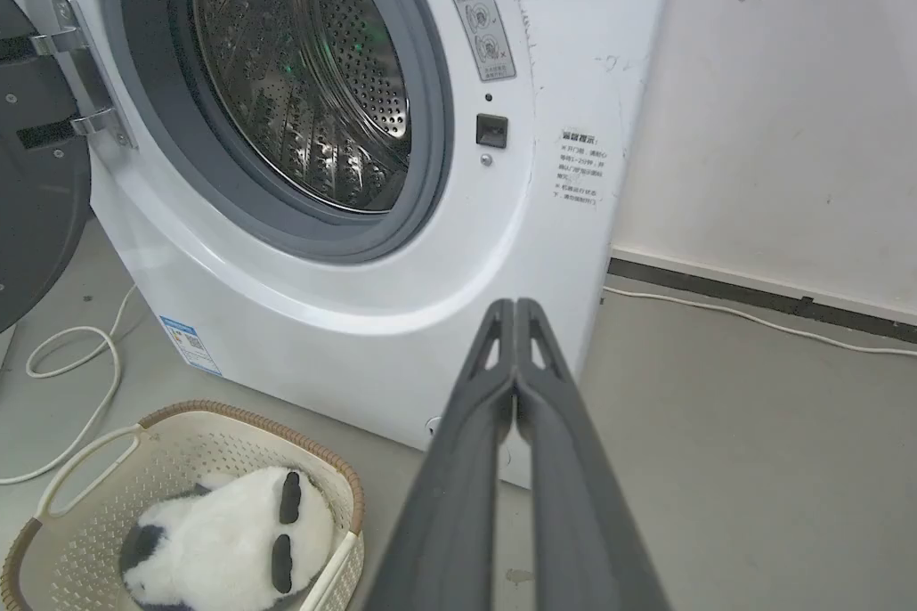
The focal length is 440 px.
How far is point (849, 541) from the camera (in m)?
0.546
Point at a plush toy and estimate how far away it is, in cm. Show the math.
Pixel: (222, 540)
Opposite edges: (125, 537), (333, 537)
Size in pixels = 333 - 125 = 208 px
Physical size ~ 21.4 cm
Depth = focal length * physical size / size in pixels = 440 * 21.4 / 208 = 45.3 cm
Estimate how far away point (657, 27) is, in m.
0.226
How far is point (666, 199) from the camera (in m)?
0.827
